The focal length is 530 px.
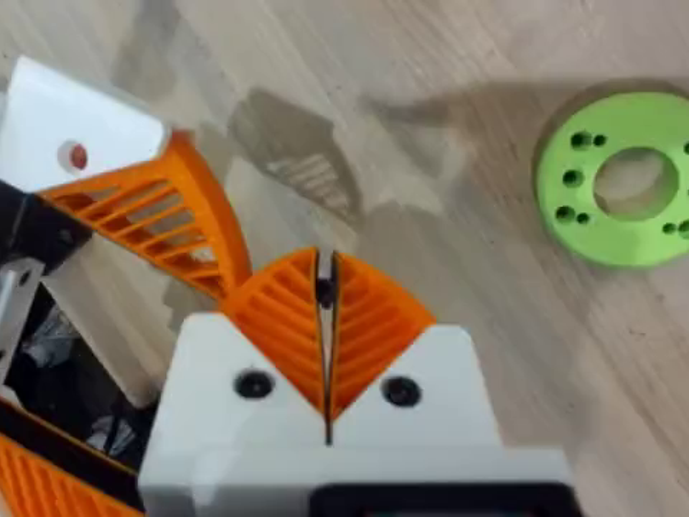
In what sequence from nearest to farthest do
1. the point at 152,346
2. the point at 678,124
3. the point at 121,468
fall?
1. the point at 121,468
2. the point at 678,124
3. the point at 152,346

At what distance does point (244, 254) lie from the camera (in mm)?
178

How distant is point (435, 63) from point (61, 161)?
0.675 feet

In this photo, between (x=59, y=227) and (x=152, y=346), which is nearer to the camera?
(x=59, y=227)

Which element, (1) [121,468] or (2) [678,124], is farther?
(2) [678,124]

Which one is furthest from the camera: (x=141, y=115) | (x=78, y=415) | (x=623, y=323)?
(x=78, y=415)

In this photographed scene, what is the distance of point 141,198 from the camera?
0.174 metres

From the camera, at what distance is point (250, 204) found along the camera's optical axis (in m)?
0.339

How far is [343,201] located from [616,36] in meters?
0.166

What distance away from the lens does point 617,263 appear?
0.927ft

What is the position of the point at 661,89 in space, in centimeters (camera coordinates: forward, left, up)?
(27.2, -15.9, 8.5)

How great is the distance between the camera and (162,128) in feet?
0.510

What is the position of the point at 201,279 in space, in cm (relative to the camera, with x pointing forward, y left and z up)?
(17.5, 4.8, -0.7)

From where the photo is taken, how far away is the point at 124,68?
1.091 feet

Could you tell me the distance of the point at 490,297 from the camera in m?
0.322

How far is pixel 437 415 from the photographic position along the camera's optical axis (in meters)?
0.111

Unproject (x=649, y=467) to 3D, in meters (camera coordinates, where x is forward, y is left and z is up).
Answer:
(0.329, -0.184, -0.126)

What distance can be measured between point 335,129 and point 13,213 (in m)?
0.181

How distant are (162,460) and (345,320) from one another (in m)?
0.061

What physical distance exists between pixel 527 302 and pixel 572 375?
0.053 metres

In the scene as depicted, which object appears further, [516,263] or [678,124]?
[516,263]

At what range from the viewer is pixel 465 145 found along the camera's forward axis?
11.81 inches

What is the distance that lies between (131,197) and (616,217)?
23.9 cm
